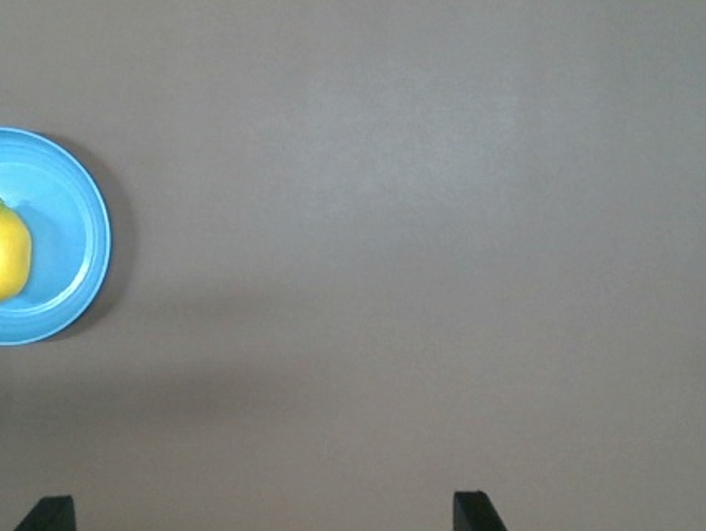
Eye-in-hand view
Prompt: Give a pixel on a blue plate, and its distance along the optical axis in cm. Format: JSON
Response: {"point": [65, 198], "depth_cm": 58}

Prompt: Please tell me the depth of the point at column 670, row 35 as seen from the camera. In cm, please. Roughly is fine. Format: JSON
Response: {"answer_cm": 62}

